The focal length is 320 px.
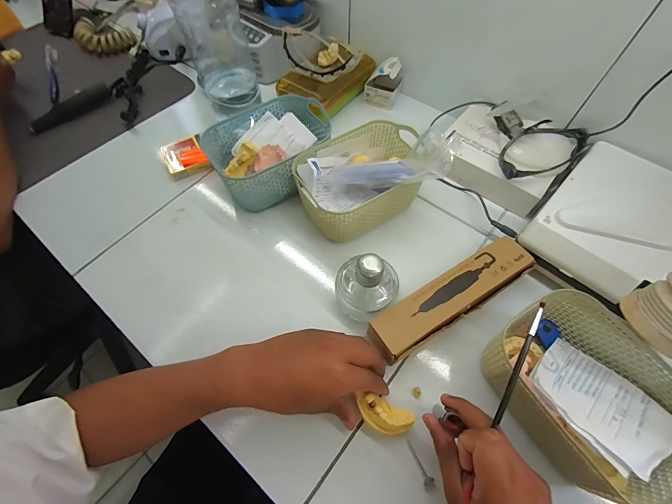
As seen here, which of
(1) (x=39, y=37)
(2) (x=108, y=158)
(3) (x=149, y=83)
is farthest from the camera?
(1) (x=39, y=37)

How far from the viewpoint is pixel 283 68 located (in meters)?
0.608

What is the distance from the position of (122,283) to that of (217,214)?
0.154 meters

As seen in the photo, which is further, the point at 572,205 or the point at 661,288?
the point at 572,205

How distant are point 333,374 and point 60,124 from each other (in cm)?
66.6

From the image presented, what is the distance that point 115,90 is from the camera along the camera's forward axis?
589 mm

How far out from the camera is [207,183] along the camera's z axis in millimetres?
506

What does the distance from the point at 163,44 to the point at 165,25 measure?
0.038 metres

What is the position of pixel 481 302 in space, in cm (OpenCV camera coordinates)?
(16.9, 5.9, 36.8)

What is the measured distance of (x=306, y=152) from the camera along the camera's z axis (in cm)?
41.7

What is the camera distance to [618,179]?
1.316 ft

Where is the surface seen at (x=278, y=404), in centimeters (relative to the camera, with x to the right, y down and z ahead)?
(-5.1, 13.7, 28.2)

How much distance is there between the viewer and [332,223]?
1.270 ft

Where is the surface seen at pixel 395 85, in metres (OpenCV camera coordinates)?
(0.107, -0.297, 0.562)

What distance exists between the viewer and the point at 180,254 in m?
0.439

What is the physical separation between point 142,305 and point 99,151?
0.322 meters

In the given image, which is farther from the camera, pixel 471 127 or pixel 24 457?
pixel 471 127

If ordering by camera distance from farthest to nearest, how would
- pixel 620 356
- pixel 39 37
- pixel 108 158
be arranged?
pixel 39 37, pixel 108 158, pixel 620 356

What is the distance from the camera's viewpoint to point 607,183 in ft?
1.313

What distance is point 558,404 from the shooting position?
285mm

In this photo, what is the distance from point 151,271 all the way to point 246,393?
9.96 inches

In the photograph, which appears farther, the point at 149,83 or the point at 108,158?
the point at 149,83

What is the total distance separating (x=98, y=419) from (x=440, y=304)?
358 millimetres
